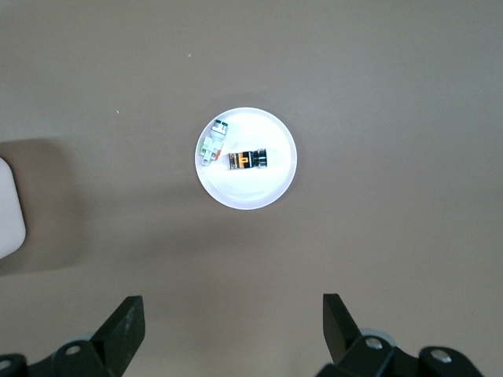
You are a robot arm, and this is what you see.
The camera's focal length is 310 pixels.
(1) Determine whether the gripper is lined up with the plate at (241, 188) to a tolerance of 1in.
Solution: Yes
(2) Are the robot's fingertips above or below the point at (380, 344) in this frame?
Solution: Above
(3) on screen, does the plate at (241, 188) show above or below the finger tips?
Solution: Above
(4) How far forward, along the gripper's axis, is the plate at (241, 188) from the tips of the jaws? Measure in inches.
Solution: About 16.4in
